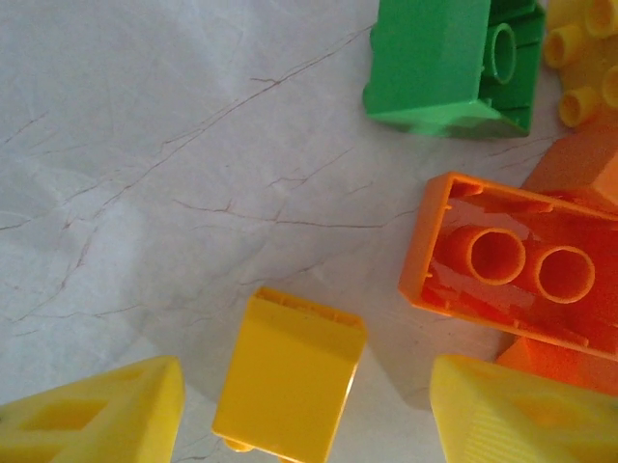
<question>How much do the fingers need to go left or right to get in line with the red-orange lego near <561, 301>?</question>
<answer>Right 6 centimetres.</answer>
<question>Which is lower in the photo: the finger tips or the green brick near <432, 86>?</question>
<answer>The finger tips.</answer>
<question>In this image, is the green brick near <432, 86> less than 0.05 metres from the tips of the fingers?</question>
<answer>Nope.</answer>
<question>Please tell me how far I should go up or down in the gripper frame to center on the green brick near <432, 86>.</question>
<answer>Up 6 centimetres.</answer>
